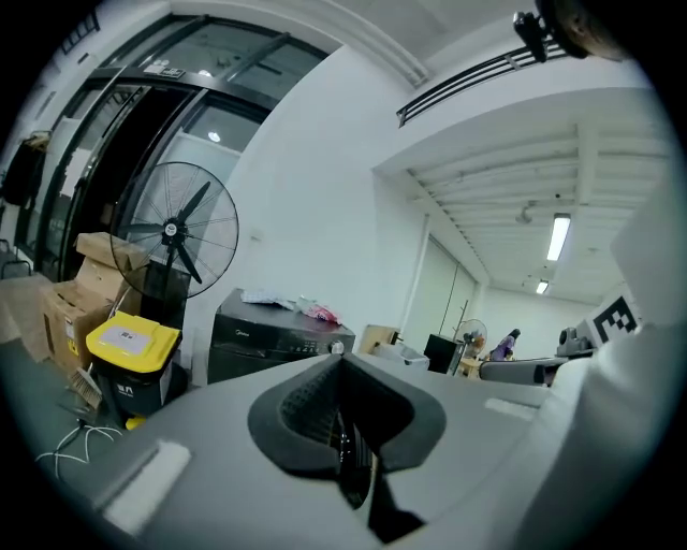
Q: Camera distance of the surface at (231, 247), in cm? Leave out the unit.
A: 85.8
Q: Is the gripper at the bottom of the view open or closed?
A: It appears slightly open.
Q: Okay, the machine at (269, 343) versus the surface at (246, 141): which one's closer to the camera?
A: machine at (269, 343)
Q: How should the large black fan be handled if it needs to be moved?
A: Switch it off, let the blades stop completely, and hold it by its frame or stand while keeping fingers away from the blades.
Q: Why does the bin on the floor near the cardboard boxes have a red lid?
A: The lid of that bin is yellow, not red.
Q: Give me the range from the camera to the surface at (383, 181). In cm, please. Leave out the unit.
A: 168.9
